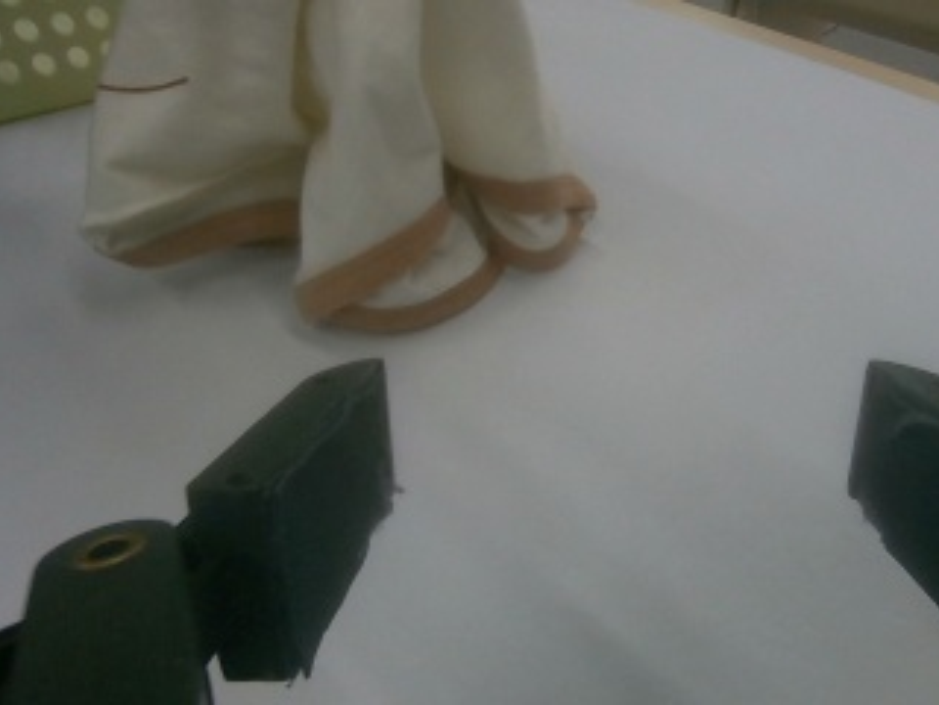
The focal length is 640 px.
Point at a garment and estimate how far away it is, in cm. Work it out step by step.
Pixel: (312, 121)
Edges: (92, 163), (564, 163)
Span in pixels = 564 - 92 = 472 px
True span ~ 14.6 cm
Depth = focal length * true span / span in pixels = 640 * 14.6 / 472 = 19.8 cm
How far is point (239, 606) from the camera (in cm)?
6.8
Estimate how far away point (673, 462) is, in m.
0.18
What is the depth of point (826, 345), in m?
0.22
